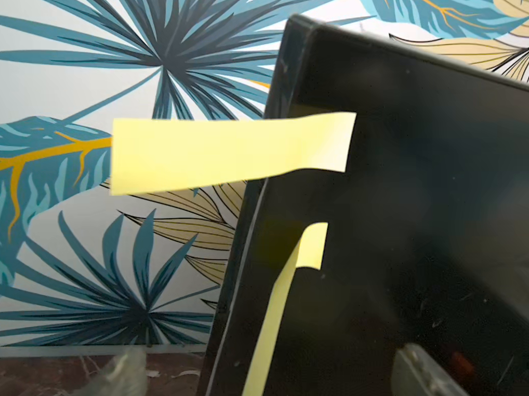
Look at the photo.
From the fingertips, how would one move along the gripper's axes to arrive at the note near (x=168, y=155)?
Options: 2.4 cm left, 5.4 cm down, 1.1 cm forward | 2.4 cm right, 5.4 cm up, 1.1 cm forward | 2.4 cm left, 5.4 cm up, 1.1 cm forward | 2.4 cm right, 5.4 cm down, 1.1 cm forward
2.4 cm left, 5.4 cm up, 1.1 cm forward
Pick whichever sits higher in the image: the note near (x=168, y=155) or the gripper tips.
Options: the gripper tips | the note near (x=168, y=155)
the note near (x=168, y=155)
